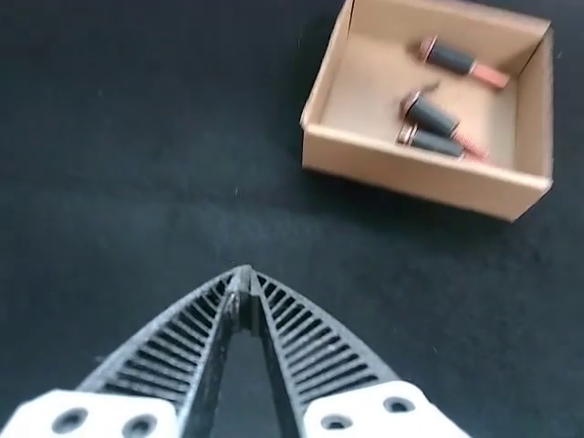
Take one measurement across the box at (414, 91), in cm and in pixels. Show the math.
Physical size ≈ 16.0 cm
Edges: (320, 67), (552, 127)
Apparent size = √((552 - 320)² + (127 - 67)²) = 240 px
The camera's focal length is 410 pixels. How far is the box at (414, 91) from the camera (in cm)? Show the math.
Depth = focal length · physical size / apparent size = 410 · 16.0 / 240 = 27.3 cm
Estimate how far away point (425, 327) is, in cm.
23.6
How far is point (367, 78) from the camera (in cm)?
33.6
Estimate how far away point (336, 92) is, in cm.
32.7
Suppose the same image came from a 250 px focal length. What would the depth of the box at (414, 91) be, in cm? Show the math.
Depth = focal length · physical size / apparent size = 250 · 16.0 / 240 = 16.7 cm
